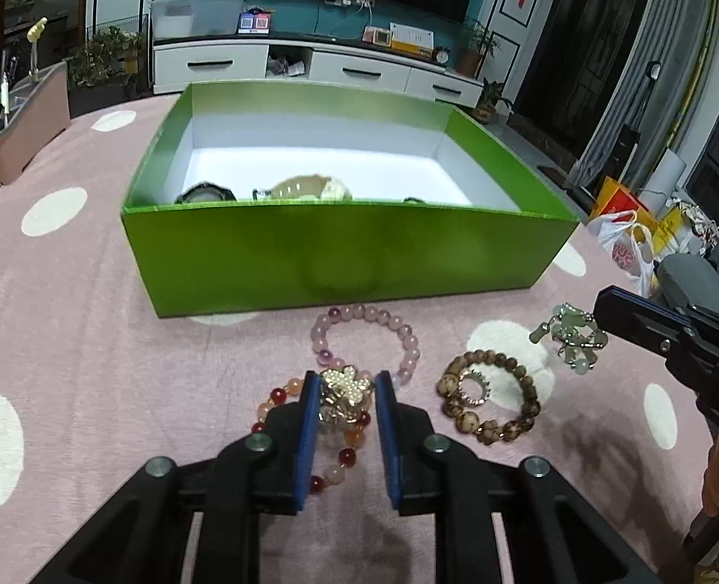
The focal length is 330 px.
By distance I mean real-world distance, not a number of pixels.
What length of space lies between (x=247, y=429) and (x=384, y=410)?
0.246ft

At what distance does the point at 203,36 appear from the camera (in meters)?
1.138

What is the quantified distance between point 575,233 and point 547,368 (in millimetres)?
253

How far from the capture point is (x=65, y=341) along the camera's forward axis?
0.131 m

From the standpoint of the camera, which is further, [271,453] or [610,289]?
[610,289]

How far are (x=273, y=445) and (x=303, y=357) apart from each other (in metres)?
0.091

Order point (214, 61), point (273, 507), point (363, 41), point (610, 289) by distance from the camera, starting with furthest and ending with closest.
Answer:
1. point (363, 41)
2. point (214, 61)
3. point (610, 289)
4. point (273, 507)

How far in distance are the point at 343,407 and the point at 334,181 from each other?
140 millimetres

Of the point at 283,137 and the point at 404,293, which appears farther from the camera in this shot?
the point at 283,137

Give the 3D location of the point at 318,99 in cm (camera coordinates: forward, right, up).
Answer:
(27.6, -3.8, 18.5)

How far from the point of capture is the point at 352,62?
151.7 centimetres

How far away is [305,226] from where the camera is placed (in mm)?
141

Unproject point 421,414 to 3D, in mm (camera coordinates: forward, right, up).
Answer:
(94, 19, -37)

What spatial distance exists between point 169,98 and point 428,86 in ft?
6.173

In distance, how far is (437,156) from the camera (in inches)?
14.21

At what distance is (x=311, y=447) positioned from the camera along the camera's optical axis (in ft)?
0.285

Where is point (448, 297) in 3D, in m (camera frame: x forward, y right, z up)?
(0.222, 0.062, -0.003)

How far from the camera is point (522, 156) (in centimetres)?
197.2

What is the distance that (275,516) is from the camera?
0.112 m

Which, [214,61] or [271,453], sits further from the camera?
[214,61]

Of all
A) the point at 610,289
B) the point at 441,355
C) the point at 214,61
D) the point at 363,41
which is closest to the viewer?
the point at 610,289

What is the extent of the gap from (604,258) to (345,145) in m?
0.351

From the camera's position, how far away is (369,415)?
15.1cm
